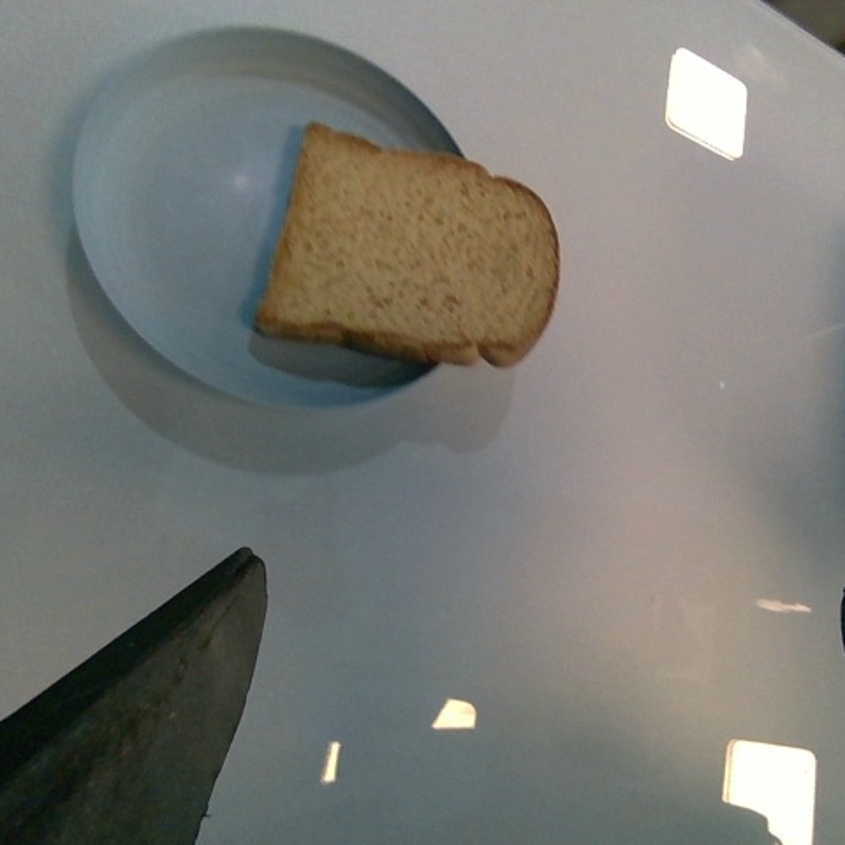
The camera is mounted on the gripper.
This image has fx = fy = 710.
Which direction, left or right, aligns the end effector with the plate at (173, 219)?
left
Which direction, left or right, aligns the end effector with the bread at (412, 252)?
left
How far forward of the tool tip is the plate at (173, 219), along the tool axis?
around 0.260 m
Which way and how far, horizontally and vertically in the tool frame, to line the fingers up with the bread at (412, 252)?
left 0.045 m; down 0.027 m
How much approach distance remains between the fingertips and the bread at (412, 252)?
around 0.267 m
